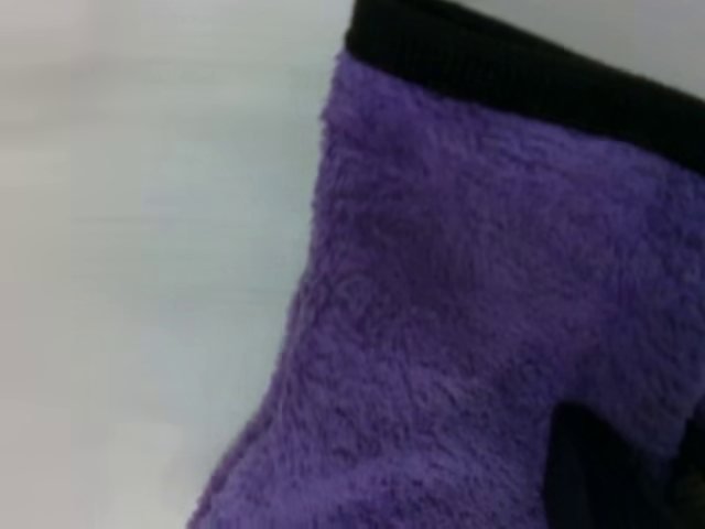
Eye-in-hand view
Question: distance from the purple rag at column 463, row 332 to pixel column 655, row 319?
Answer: 3.3 cm

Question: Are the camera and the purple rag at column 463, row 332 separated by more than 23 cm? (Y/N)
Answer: N

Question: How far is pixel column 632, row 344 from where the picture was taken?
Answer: 12.0 cm

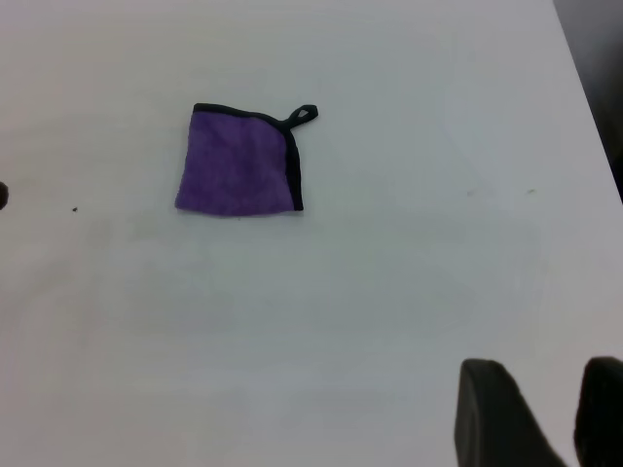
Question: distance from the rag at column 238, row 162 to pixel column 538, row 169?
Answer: 29.6 cm

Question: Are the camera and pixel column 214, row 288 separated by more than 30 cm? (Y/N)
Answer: Y

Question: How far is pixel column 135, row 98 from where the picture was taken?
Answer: 63.0 cm

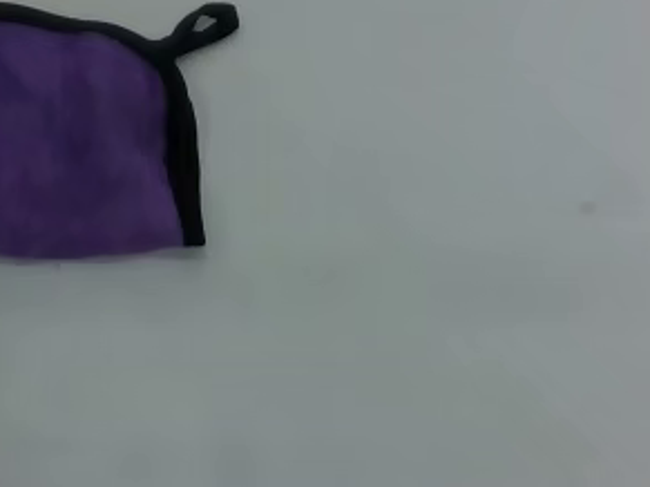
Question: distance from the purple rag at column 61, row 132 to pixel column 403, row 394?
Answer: 18.5 cm

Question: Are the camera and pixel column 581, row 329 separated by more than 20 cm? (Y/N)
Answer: Y

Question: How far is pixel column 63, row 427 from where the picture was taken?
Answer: 50.8 cm

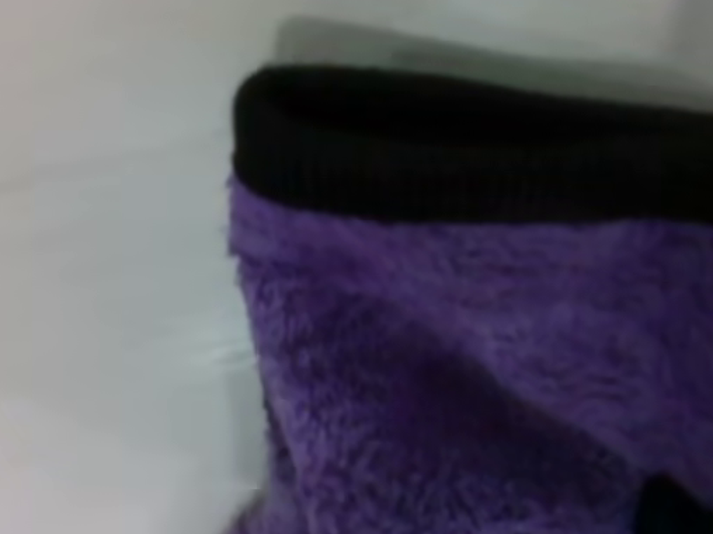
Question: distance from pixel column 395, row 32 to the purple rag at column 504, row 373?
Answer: 5.1 cm

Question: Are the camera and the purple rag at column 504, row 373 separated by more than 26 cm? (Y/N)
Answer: N

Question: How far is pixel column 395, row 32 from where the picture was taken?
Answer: 9.7 cm

